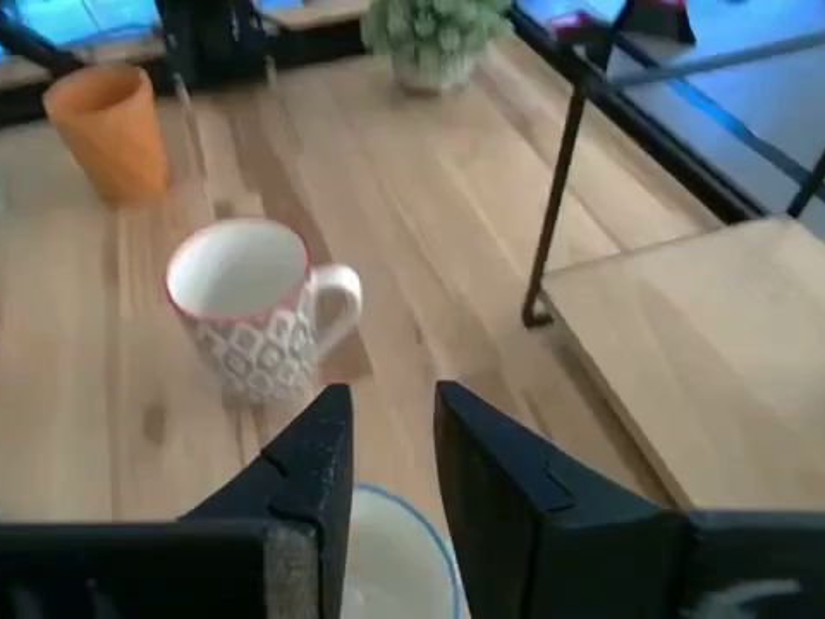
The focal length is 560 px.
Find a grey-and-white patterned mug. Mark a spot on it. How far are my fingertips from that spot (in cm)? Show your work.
Where the fingertips would meet: at (396, 405), depth ≈ 10.9 cm
Grey-and-white patterned mug: at (246, 284), depth ≈ 34.9 cm
Forward = object depth - fingertip depth = 34.9 - 10.9 = 24.0 cm
Right of the fingertips ≈ -7.0 cm
Down from the fingertips ≈ -3.5 cm
Distance = sqrt(forward^2 + right^2 + down^2) = sqrt(24.0^2 + (-7.0)^2 + (-3.5)^2) = 25.2 cm
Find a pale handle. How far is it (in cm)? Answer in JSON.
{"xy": [334, 277], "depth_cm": 31.9}
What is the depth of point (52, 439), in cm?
37.4
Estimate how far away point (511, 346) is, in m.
0.395
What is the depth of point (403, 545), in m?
0.223
